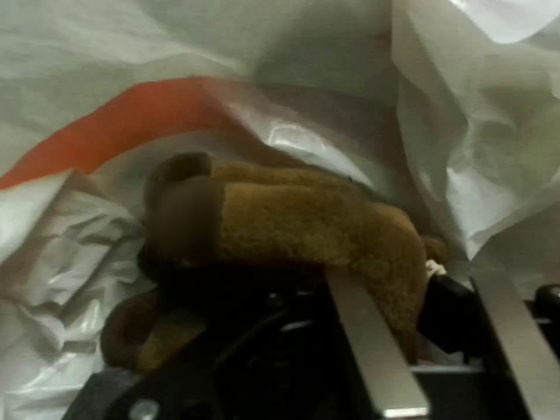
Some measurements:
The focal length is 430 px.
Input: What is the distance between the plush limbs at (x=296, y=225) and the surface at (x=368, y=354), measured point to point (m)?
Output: Roughly 0.045m.
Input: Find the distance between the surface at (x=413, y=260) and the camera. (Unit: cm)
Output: Roughly 12.4cm.
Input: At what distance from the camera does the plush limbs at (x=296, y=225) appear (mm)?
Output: Roughly 120mm.
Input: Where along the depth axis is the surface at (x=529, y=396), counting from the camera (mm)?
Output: Roughly 74mm.
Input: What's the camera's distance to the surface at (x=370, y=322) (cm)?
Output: Roughly 9.5cm.
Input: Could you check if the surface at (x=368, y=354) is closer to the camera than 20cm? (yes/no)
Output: Yes.
